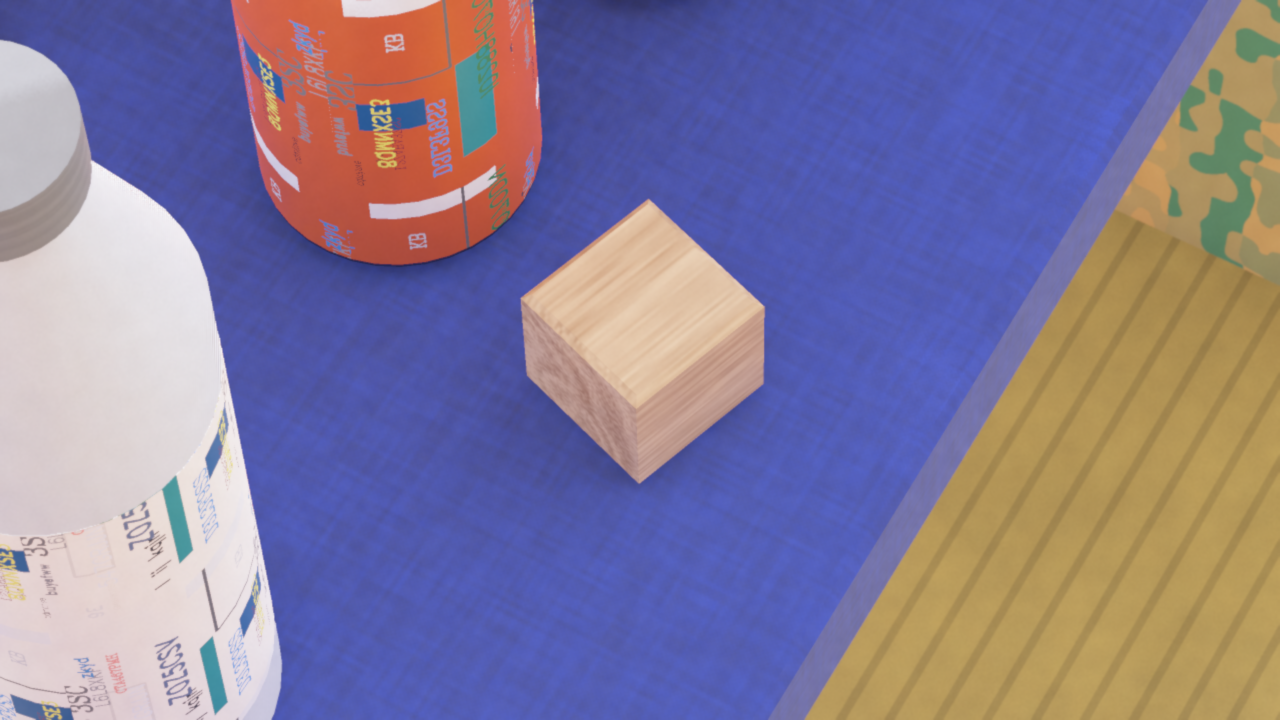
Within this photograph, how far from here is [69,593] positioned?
2.318ft

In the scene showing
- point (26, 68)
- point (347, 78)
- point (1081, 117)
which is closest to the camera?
point (26, 68)

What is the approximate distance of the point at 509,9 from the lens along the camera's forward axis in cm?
78.3

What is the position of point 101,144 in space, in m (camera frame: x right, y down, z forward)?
(-0.102, -0.041, 0.851)

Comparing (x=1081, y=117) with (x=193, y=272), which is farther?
(x=1081, y=117)

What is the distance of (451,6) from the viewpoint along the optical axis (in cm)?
76.5

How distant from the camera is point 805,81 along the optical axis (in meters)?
0.855

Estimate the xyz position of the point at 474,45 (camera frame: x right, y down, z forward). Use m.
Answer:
(-0.029, -0.054, 0.780)

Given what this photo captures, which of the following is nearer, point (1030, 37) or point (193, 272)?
point (193, 272)

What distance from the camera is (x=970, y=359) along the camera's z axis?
82.5 centimetres

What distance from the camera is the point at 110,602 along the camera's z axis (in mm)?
712

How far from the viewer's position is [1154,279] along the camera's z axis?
5.894 ft

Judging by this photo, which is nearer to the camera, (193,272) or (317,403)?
(193,272)

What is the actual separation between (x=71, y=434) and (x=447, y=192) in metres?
0.157

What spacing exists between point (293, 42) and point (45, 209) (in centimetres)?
14.1

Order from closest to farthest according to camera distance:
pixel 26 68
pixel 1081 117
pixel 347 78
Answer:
pixel 26 68 < pixel 347 78 < pixel 1081 117

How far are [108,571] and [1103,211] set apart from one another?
0.243m

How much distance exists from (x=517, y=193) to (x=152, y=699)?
0.137 meters

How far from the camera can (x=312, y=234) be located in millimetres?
831

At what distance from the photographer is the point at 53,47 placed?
0.862 meters

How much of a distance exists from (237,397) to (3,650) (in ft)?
0.352

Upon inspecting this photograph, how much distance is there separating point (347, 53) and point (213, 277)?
0.081 metres

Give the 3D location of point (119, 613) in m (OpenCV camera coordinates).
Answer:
(-0.083, 0.040, 0.716)
